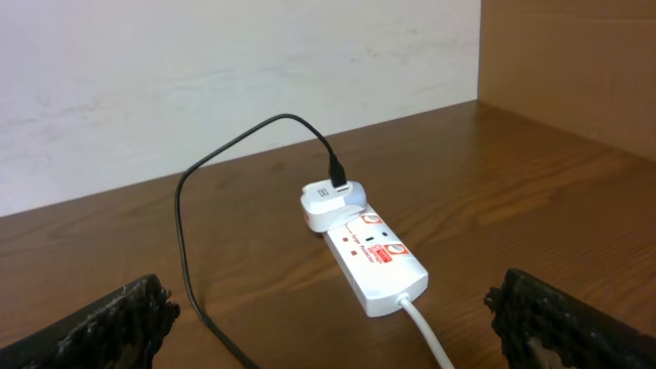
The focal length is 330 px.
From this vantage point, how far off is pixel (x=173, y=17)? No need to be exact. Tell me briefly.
482 mm.
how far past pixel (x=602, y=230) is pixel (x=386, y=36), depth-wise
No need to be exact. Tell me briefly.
265 mm more distance.
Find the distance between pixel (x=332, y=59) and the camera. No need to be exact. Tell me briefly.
I'd say 584 mm.
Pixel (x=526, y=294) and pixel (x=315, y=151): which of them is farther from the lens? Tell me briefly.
The farther one is pixel (x=315, y=151).
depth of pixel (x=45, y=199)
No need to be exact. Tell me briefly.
530 mm, roughly.
